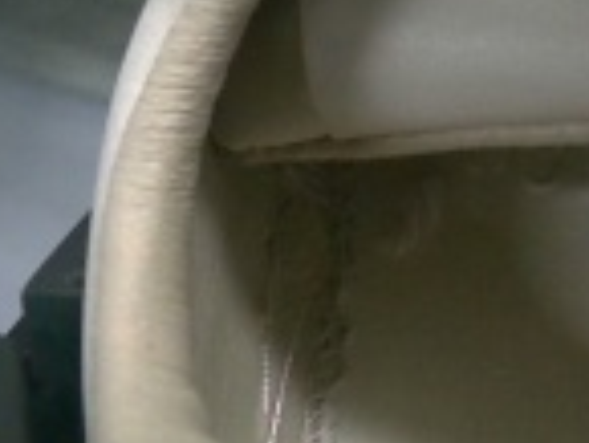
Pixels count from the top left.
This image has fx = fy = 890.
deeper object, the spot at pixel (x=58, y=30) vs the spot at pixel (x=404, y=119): spot at pixel (x=58, y=30)
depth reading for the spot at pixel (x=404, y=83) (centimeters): 7.2
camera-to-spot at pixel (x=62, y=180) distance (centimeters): 18.2
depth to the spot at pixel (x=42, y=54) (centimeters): 19.6
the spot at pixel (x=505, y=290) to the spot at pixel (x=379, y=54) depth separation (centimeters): 2.2
